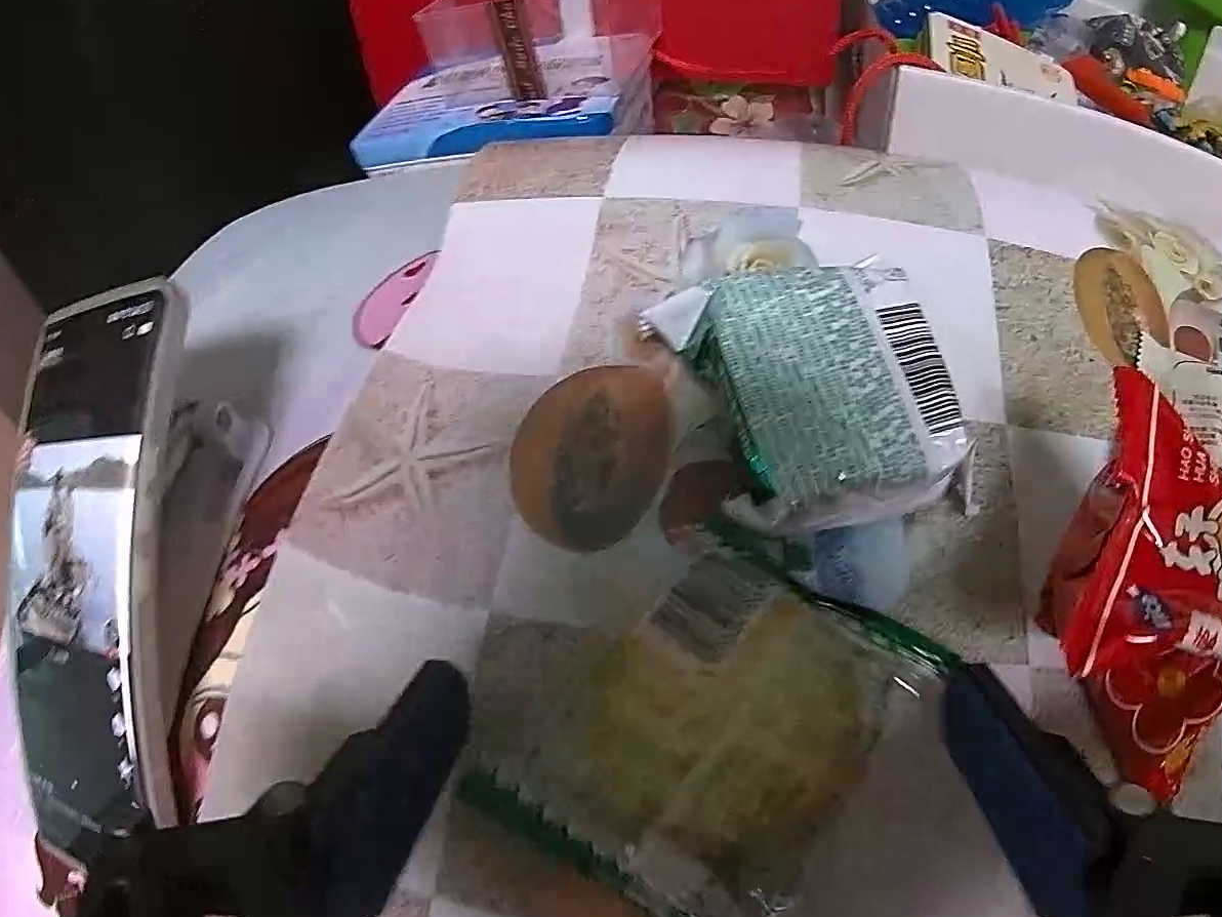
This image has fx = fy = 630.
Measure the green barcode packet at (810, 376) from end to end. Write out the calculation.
True size ~ 6.3 cm
Opposite edges: (759, 270), (879, 520)
Size in the image = sqrt((879 - 759)**2 + (520 - 270)**2) = 277 px
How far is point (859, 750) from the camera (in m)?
0.104
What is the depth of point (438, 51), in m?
0.224
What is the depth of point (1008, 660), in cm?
12.6
